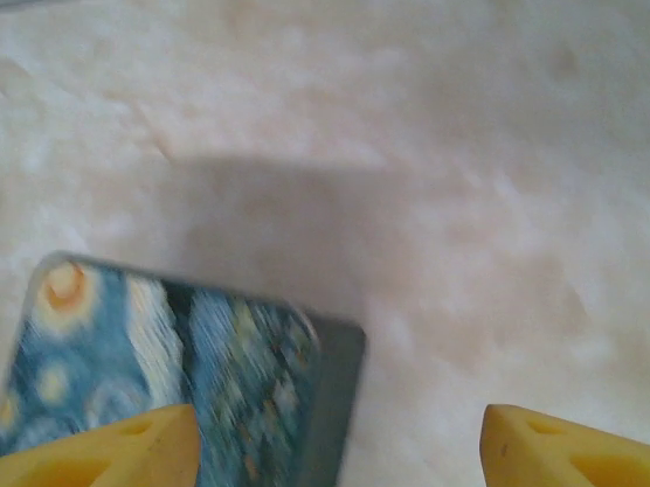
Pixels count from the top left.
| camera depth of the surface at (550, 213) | 20.2 centimetres |
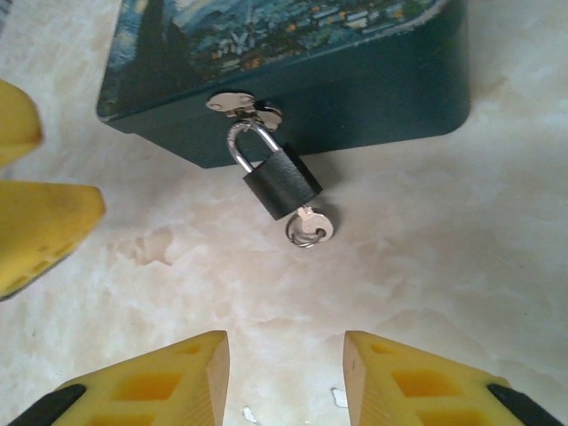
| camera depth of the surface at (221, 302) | 20.2 centimetres |
